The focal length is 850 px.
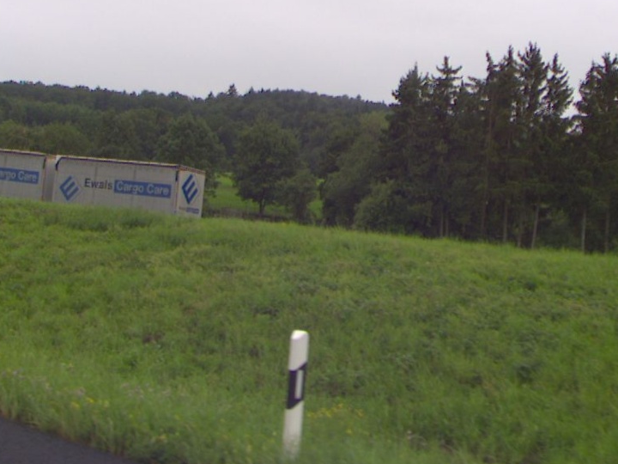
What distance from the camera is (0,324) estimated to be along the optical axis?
11.3 metres

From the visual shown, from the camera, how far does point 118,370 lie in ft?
30.7

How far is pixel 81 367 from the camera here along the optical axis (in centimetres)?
927

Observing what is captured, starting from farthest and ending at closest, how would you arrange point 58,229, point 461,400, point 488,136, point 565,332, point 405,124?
1. point 405,124
2. point 488,136
3. point 58,229
4. point 565,332
5. point 461,400

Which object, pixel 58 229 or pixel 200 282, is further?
pixel 58 229

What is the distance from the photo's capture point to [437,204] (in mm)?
62649

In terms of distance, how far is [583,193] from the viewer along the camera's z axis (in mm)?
62567

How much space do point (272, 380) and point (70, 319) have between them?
3489mm

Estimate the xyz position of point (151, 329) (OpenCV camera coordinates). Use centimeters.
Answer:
(-203, 121, 1086)

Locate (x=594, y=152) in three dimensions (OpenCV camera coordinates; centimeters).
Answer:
(2135, -574, 6369)

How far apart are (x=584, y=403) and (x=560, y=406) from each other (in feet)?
1.14

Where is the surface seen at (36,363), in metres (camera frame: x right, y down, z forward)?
(-2.65, 1.23, 8.19)

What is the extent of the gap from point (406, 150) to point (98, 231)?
154ft

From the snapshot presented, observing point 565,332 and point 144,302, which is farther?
point 144,302

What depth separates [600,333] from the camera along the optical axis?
10.2 meters

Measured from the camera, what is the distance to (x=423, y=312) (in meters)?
10.8

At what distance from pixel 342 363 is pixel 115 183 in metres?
35.7

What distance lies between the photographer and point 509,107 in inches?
2515

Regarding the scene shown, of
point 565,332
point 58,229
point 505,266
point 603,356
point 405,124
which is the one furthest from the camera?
point 405,124

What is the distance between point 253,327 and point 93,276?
3.44m

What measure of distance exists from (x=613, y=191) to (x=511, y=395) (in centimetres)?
5766

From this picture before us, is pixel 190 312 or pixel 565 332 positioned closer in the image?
pixel 565 332

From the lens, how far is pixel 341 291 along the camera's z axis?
38.7 ft
